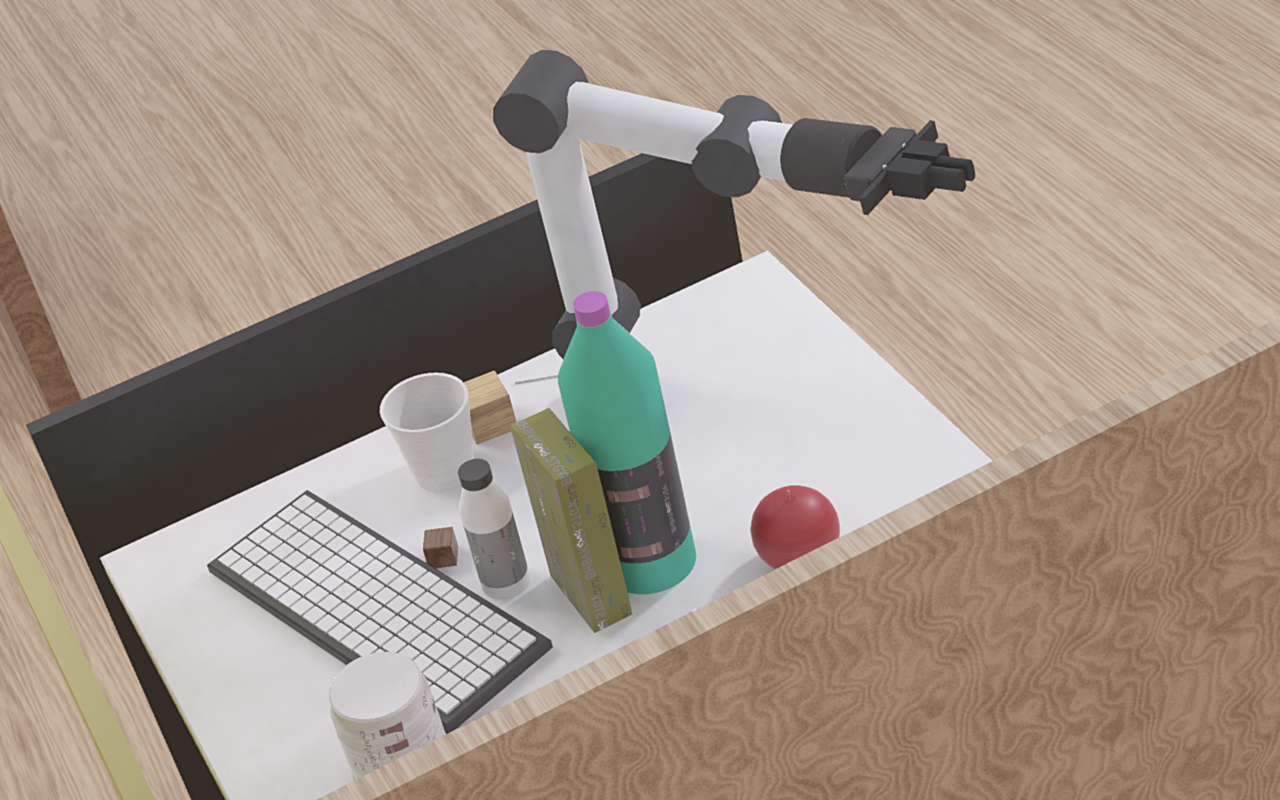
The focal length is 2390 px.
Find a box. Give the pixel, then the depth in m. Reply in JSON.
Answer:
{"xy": [572, 519], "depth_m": 2.098}

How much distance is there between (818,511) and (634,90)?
1.992m

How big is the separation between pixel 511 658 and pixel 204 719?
11.40 inches

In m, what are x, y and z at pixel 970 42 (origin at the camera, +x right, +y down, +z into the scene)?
(0.549, -0.594, 3.981)

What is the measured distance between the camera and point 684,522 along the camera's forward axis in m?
2.195

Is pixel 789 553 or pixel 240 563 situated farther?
pixel 240 563

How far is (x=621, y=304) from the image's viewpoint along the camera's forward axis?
235.6 cm

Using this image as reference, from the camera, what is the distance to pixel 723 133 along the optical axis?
86.29 inches

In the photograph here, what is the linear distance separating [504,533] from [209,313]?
66.09 inches

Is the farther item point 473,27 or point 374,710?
point 473,27

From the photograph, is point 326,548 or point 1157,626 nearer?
point 1157,626

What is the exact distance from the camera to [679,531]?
218.8 centimetres

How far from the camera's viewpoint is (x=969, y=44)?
13.048 ft

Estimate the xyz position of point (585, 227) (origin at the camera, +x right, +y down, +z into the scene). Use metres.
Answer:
(-0.052, -0.164, 2.272)

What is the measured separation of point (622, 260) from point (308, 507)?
1.569ft

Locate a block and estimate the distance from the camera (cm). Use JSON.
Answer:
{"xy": [489, 408], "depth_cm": 239.8}

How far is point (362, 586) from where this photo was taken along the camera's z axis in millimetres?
2265

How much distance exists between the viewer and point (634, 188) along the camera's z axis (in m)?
2.580

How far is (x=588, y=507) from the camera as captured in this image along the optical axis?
6.889 ft
